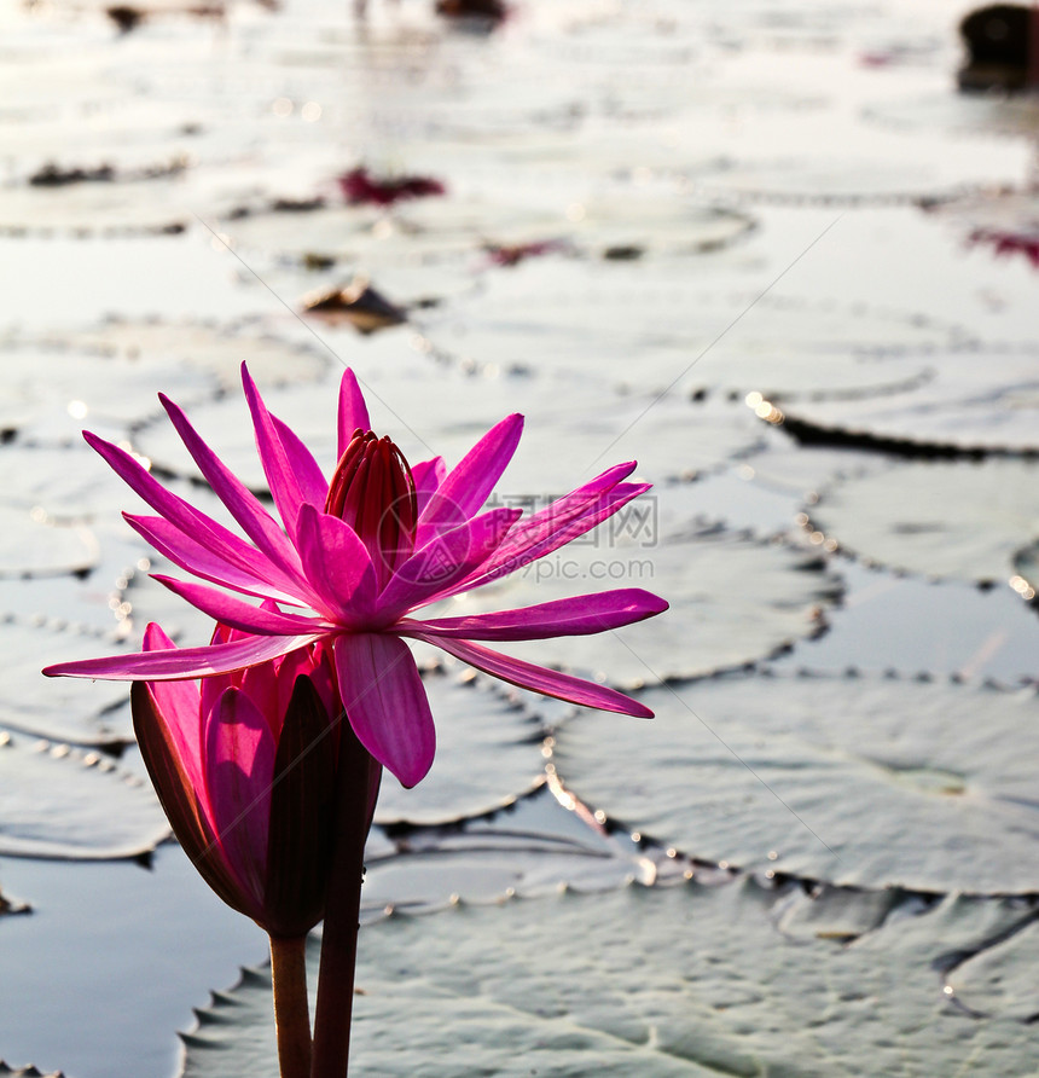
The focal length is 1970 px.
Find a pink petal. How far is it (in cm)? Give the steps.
Location: (547, 619)
Opposite edges: (398, 631), (666, 604)
Apparent size = sqrt((666 - 398)^2 + (631 - 604)^2) = 269 px
Actual size: about 6.6 cm
Depth = focal length * actual size / apparent size = 1970 * 6.6 / 269 = 48.3 cm
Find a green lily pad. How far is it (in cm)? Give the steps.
Location: (685, 585)
Opposite edges: (442, 607), (837, 596)
Apparent size = sqrt((837 - 442)^2 + (607 - 596)^2) = 395 px
Actual size: about 15.9 cm
Depth = focal length * actual size / apparent size = 1970 * 15.9 / 395 = 79.3 cm
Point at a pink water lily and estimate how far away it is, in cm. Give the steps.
Location: (369, 568)
Opposite edges: (127, 520), (663, 602)
Apparent size = sqrt((663 - 127)^2 + (602 - 520)^2) = 542 px
Actual size: about 13.3 cm
Depth = focal length * actual size / apparent size = 1970 * 13.3 / 542 = 48.3 cm
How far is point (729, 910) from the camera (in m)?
0.616
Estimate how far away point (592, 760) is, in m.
0.686
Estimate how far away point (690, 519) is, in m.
0.849
